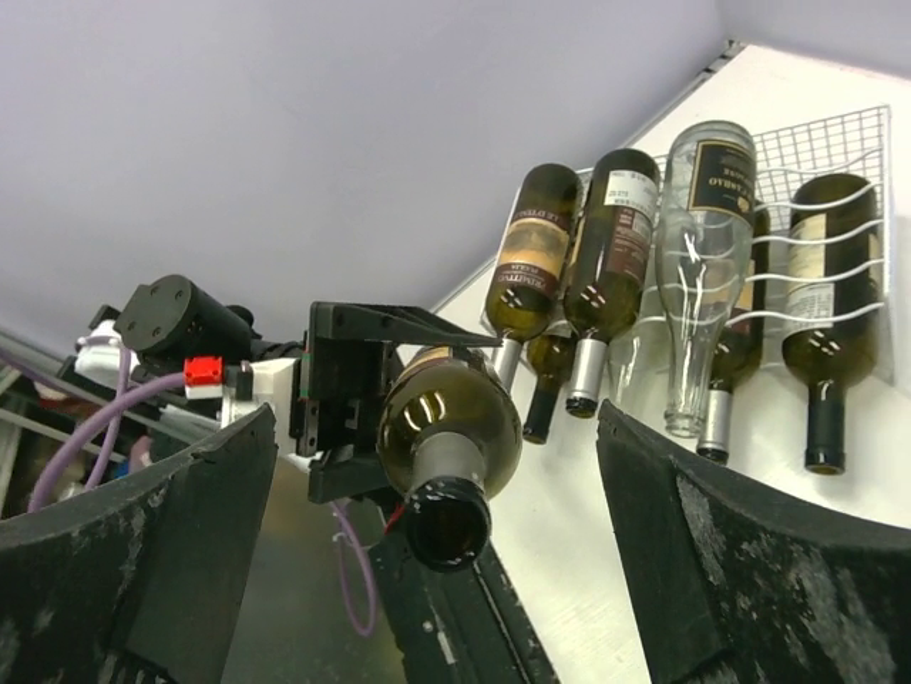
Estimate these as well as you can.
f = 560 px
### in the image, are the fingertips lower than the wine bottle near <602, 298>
Yep

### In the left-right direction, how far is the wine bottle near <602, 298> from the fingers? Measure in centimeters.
Right by 14.2 cm

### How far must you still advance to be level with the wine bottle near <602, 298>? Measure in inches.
11.3 in

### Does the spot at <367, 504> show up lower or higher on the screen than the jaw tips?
Lower

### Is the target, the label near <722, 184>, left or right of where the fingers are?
Right

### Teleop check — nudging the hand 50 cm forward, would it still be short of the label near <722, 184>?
Nope

